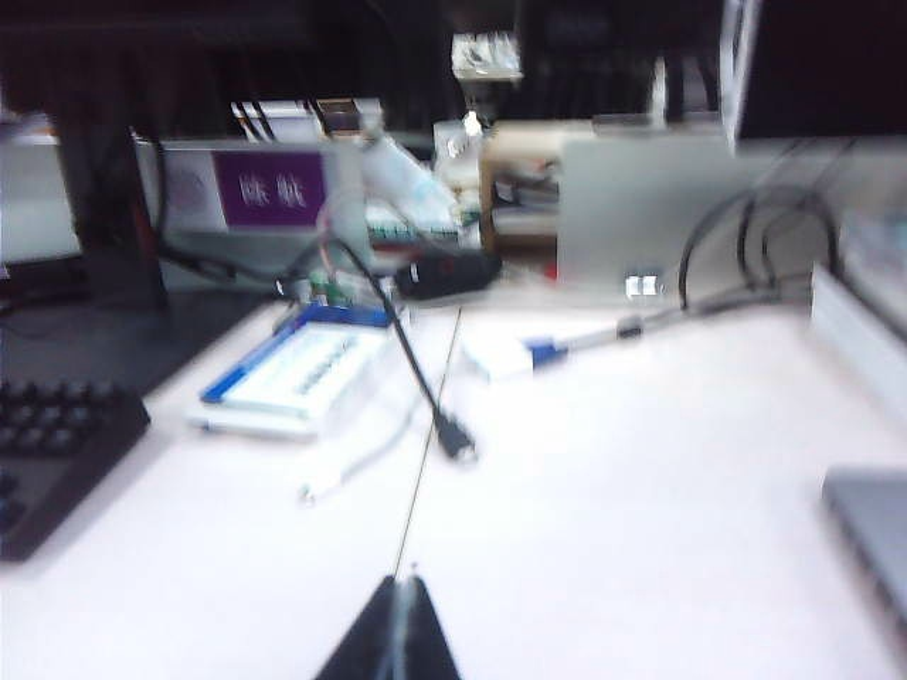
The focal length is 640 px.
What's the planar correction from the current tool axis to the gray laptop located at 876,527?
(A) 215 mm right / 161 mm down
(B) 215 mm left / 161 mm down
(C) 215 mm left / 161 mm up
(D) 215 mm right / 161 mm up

A

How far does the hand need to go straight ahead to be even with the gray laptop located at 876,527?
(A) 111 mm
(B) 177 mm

B

